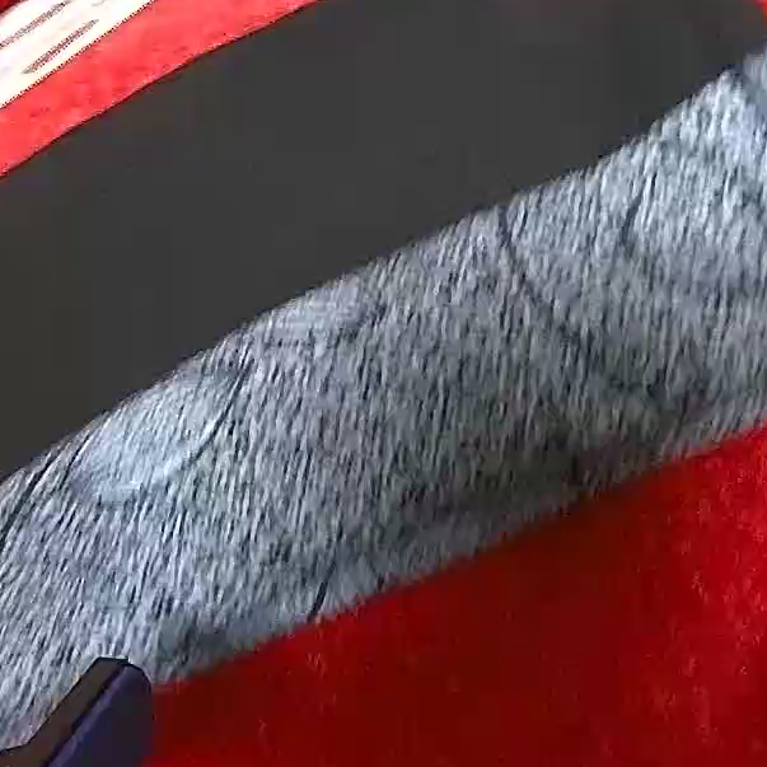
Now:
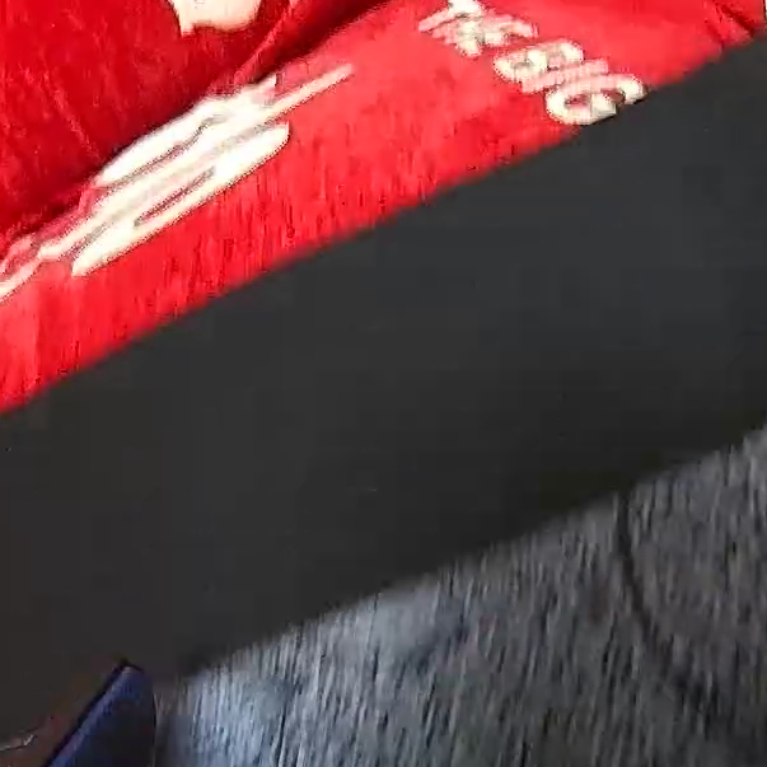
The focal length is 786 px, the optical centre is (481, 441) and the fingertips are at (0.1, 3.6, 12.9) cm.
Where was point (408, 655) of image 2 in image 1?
[340, 331]
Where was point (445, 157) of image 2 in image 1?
out of view
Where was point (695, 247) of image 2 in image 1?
[545, 19]
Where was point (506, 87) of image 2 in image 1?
out of view
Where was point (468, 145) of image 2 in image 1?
out of view
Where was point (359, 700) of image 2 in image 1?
[301, 373]
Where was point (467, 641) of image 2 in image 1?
[388, 314]
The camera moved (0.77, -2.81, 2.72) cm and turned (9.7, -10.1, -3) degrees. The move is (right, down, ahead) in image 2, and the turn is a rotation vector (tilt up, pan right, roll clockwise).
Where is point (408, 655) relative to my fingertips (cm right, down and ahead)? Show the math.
In image 1: (340, 331)
Lens distortion: small
Corrected for the turn = (340, 331) rotated by (-9.7, 10.1, 3) degrees = (483, 462)
Disparity in y = 462 - 655 = -193 px
Pixels from centre = 462 - 441 = 21 px
Depth = (focal length · move down - pixels from centre · move ahead) / disparity = (786 · (-2.81) - 21 · 2.72) / (-193) = (-2208.66 - 57.12) / (-193) = -2265.78 / (-193) = 11.7 cm
Right of the camera = (x - centre x) · depth / focal length = (408 - 481) · 11.7 / 786 = -1.1 cm
Down from the camera = (y - centre y) · depth / focal length = (655 - 441) · 11.7 / 786 = 3.2 cm
From the fingertips = (right, down, depth) - fingertips = (-1.1, 3.2, 11.7) - (0.1, 3.6, 12.9) = (-1.2, -0.4, -1.2) cm
Between the fingers? yes
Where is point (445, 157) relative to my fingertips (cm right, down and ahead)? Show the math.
In image 1: out of view, so can't triangulate
Depth by eye ≈ 24.9 cm
Right of the camera ≈ -1.2 cm
Down from the camera ≈ -9.5 cm
From the fingertips = (right, down, depth) - fingertips = (-1.2, -9.5, 24.9) - (0.1, 3.6, 12.9) = (-1.3, -13.1, 12.0) cm
Between the fingers? no
